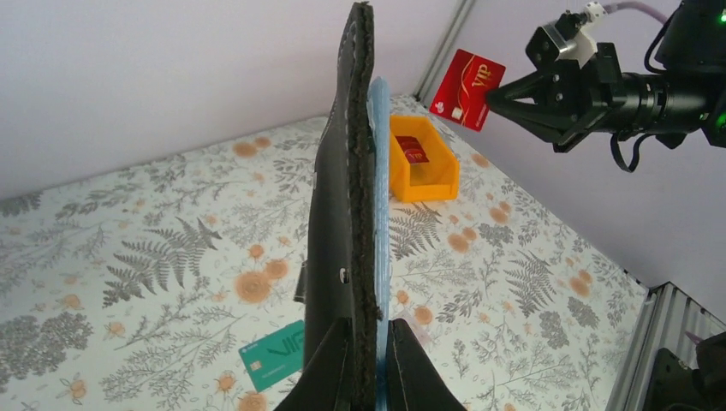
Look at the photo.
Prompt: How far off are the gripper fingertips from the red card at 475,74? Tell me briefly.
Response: The gap is 13.3 in.

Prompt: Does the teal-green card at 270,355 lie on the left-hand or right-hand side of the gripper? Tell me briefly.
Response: Hmm, left.

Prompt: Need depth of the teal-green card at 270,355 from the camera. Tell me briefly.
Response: It's about 17.0 in away.

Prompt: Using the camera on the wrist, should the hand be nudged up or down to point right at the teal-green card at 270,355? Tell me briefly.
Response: It has to go down to point at the teal-green card at 270,355.

